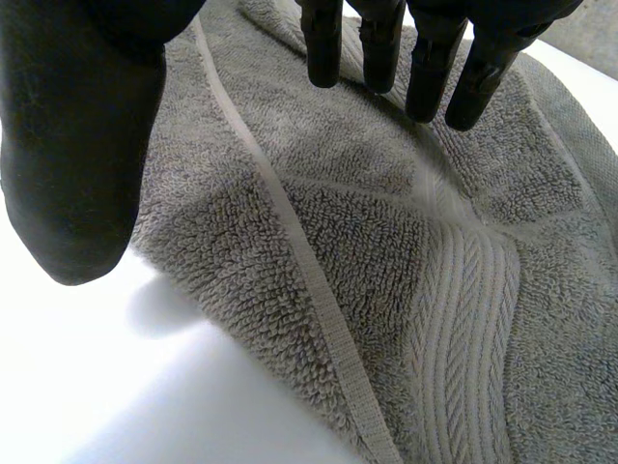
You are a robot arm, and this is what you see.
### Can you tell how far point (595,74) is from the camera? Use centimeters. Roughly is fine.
51 cm.

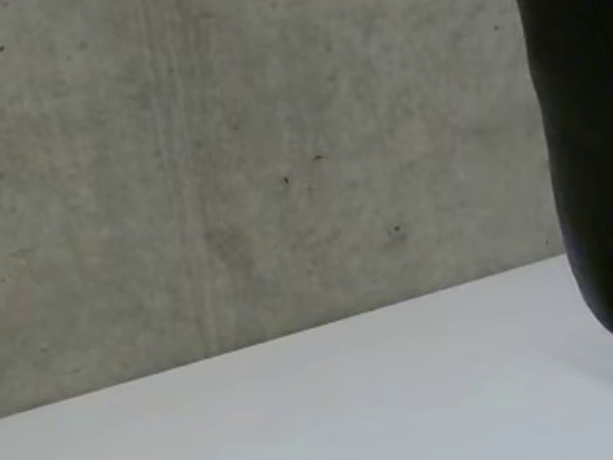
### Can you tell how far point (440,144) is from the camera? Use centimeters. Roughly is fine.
79 cm.

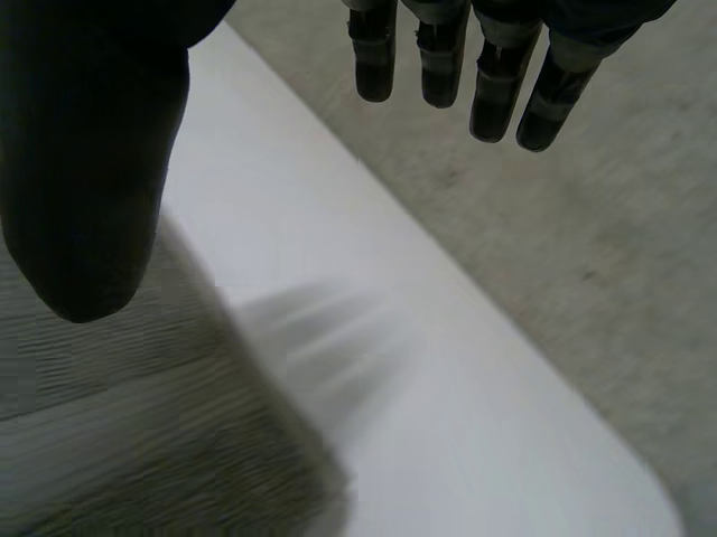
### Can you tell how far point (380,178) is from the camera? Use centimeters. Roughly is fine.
61 cm.

